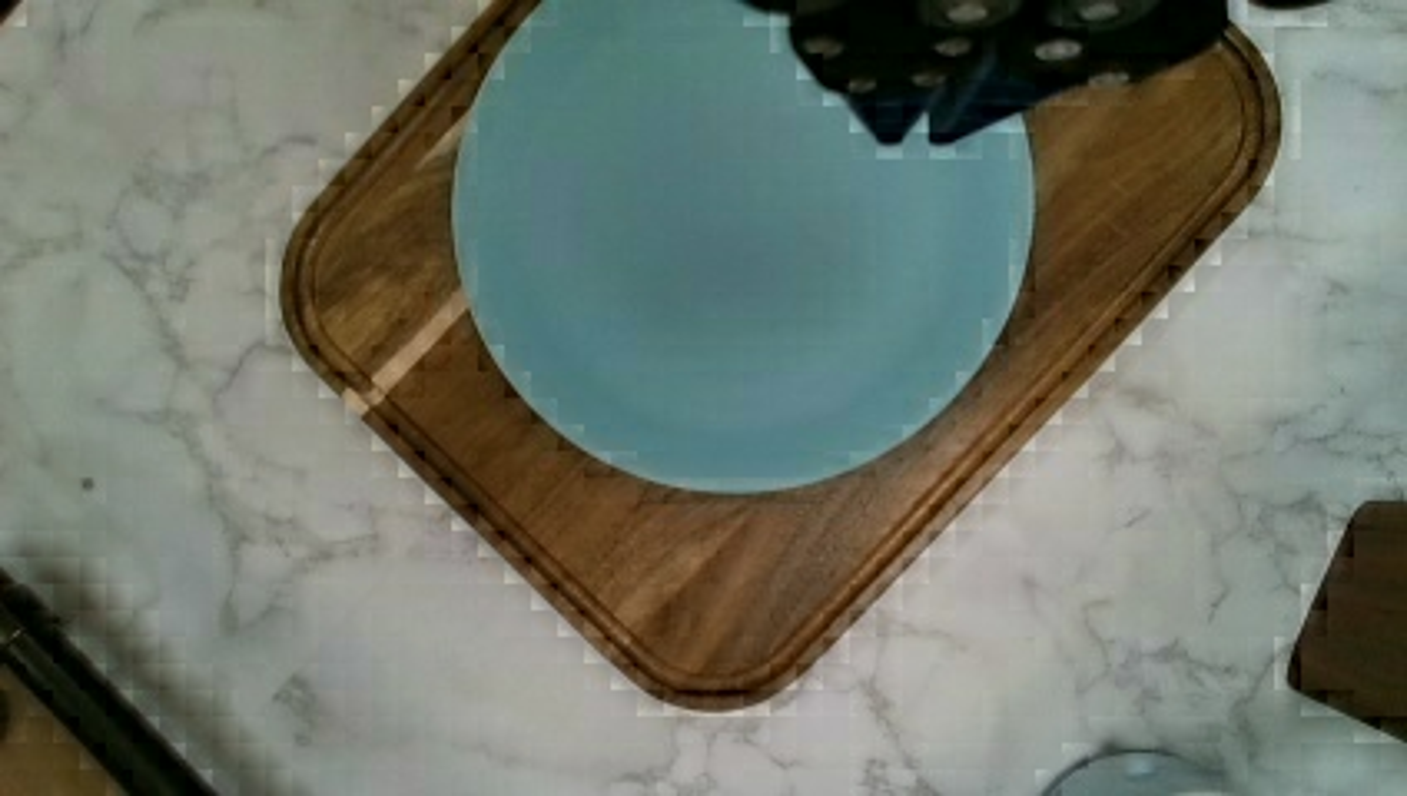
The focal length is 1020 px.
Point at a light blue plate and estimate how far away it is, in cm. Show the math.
Position in the image: (741, 273)
Edge pixels: (464, 142), (976, 364)
Apparent span = √((976 - 464)² + (364 - 142)²) = 558 px
Actual span ≈ 24.6 cm
Depth = focal length · actual span / apparent span = 1020 · 24.6 / 558 = 45.0 cm
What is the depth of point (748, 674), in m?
0.45
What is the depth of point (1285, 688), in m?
0.45
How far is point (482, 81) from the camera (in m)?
0.48
